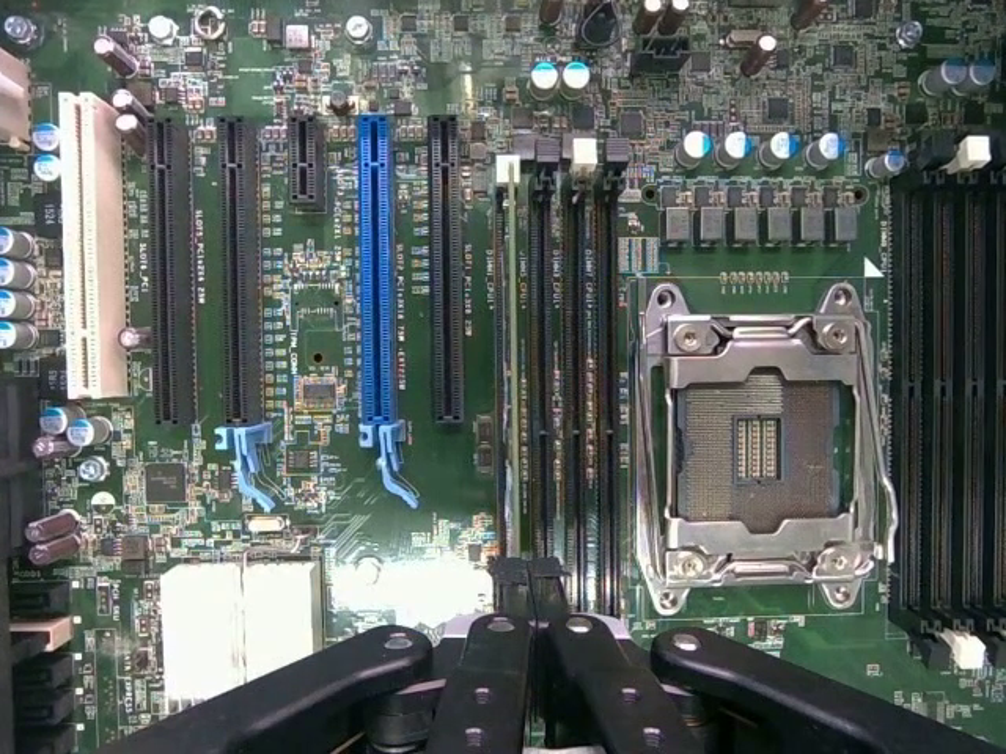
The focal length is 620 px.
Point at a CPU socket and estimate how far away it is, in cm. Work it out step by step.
Pixel: (763, 483)
Edges: (758, 315), (768, 584)
Span in pixels = √((768 − 758)² + (584 − 315)²) = 269 px
Actual span ≈ 8.4 cm
Depth = focal length × actual span ÷ span in pixels = 620 × 8.4 ÷ 269 = 19.4 cm
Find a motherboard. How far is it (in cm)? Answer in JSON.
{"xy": [396, 294], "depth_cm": 19.0}
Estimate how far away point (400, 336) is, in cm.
19.0
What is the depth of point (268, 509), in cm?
17.3
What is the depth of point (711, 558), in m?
0.191
